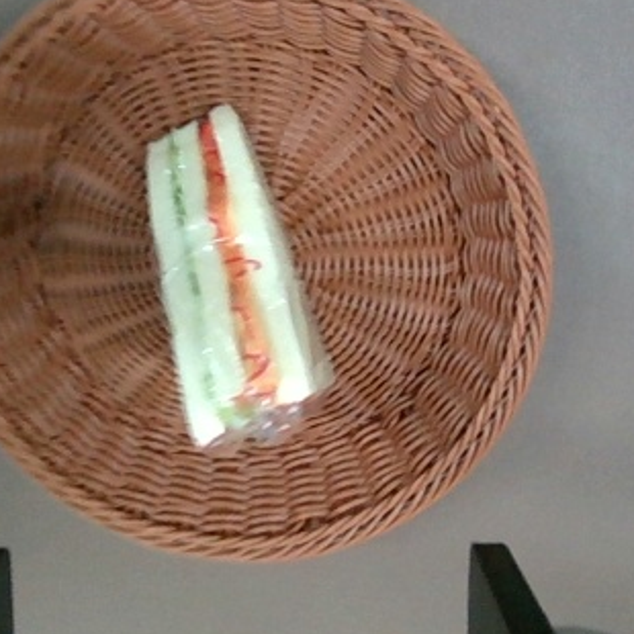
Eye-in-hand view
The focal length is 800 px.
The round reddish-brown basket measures 11 inches across.
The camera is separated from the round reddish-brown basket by 16 inches.
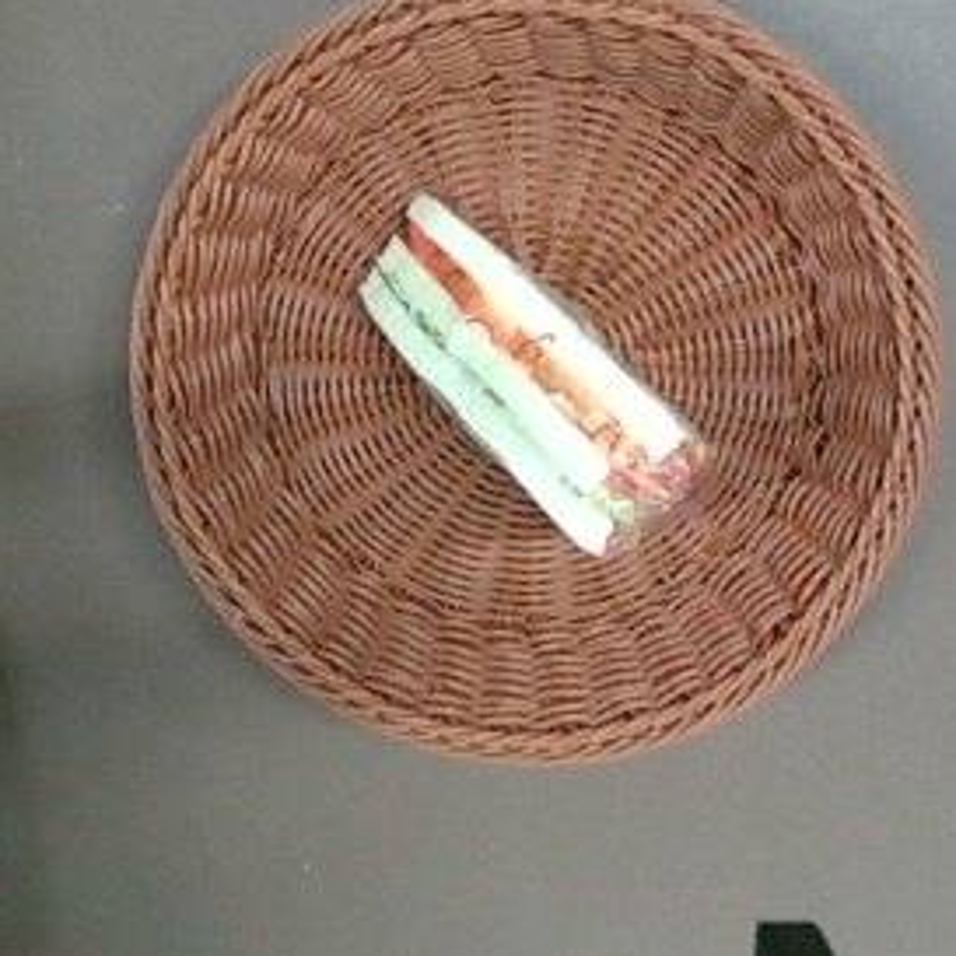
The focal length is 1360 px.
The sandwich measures 2 inches across.
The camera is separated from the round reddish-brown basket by 20 inches.
